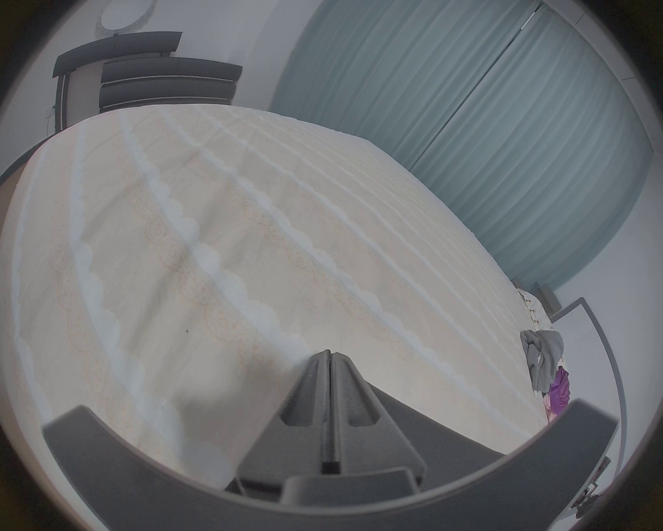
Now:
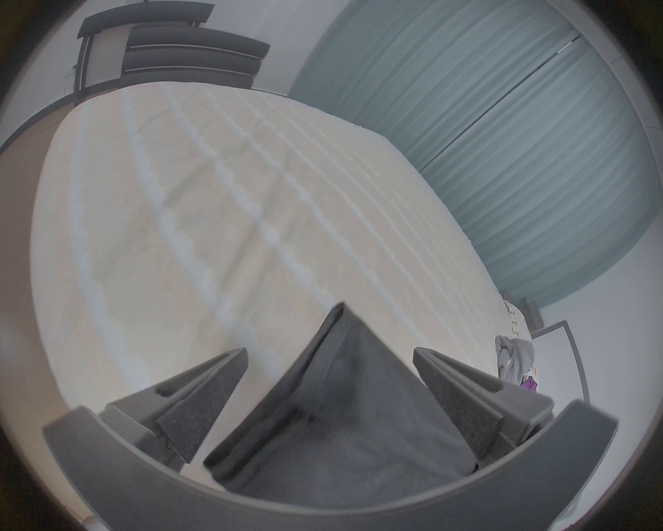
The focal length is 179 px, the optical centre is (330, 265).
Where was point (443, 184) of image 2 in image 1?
[435, 180]
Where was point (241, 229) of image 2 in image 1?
[164, 259]
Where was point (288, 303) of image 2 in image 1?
[232, 367]
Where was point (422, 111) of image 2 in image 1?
[402, 109]
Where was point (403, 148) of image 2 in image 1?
[388, 149]
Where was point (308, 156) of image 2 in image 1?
[274, 159]
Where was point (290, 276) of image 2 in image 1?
[235, 321]
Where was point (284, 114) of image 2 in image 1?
[250, 122]
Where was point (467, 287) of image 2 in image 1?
[483, 285]
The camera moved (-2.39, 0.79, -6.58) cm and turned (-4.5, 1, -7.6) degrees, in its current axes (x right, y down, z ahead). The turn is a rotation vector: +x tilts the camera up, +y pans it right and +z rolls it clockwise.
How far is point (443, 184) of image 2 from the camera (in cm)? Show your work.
In image 1: (435, 180)
Lens distortion: too large to triangulate
Estimated depth: about 119.8 cm
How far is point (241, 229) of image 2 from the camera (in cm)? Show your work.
In image 1: (164, 259)
Lens distortion: too large to triangulate
Estimated depth: about 15.2 cm
